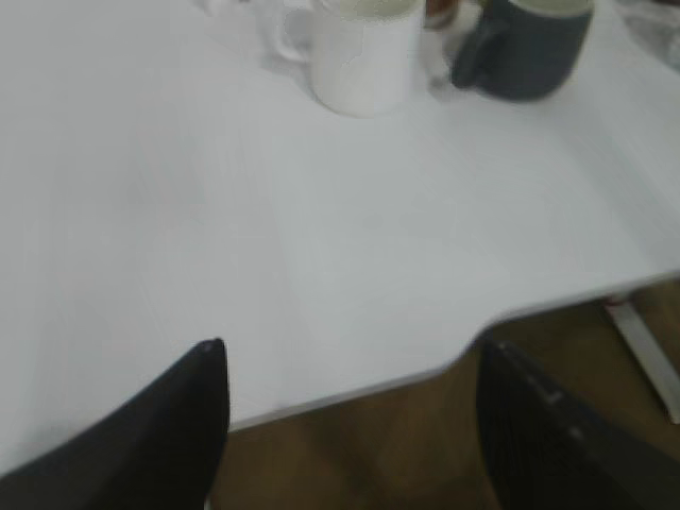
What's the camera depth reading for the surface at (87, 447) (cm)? ~7.6 centimetres
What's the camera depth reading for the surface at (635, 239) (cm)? ~36.2 centimetres
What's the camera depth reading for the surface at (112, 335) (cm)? ~30.6 centimetres
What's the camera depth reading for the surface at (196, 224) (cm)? ~35.6 centimetres
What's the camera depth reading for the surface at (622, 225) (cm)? ~36.9 centimetres
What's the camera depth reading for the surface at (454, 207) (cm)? ~37.3 centimetres
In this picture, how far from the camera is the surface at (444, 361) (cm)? ~30.4 centimetres
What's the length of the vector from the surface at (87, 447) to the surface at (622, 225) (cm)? ~37.7 centimetres
